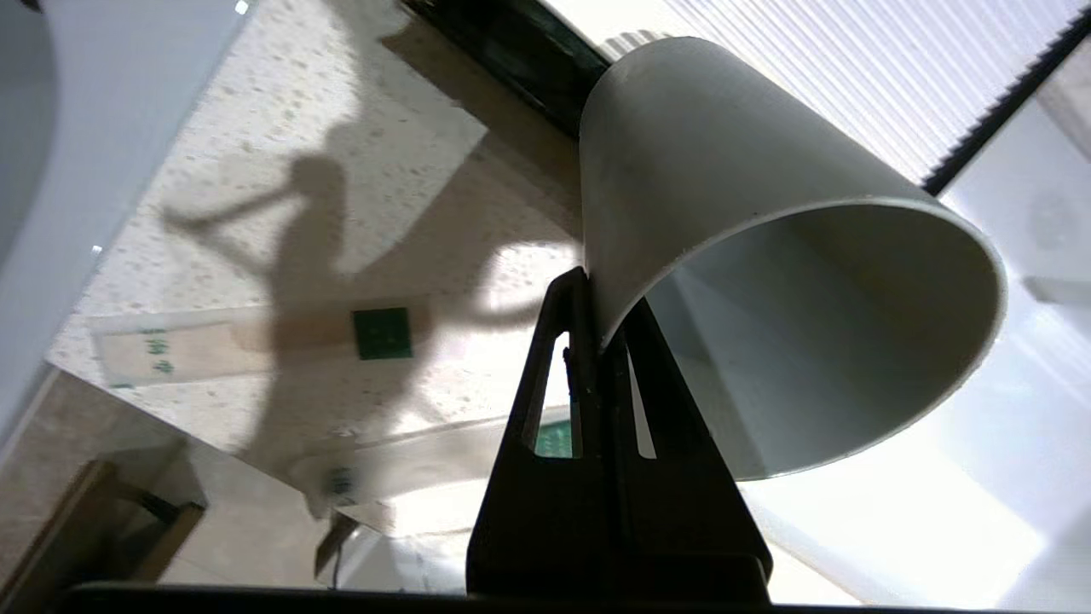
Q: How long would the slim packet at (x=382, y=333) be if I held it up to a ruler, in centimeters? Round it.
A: Measured end to end, the slim packet at (x=382, y=333) is approximately 17 cm.
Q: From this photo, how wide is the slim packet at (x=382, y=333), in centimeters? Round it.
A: The width across the slim packet at (x=382, y=333) works out to 3 cm.
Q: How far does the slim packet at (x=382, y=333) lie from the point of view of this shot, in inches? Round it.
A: From the lens, the slim packet at (x=382, y=333) is about 12 in away.
